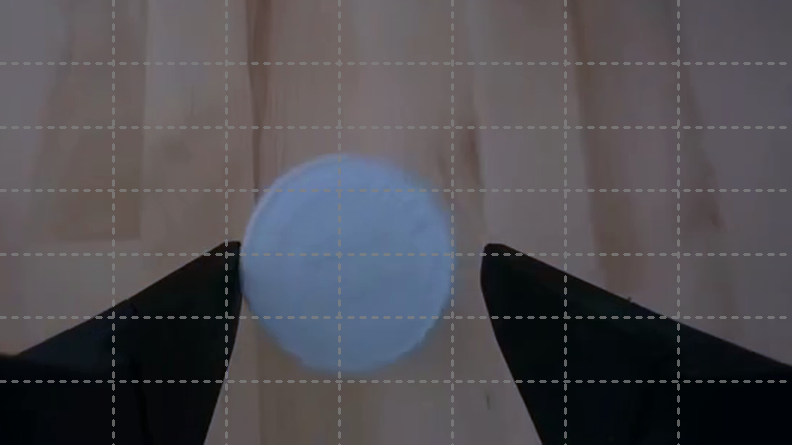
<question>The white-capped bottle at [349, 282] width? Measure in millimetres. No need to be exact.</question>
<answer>Around 45 mm, I'd say.</answer>
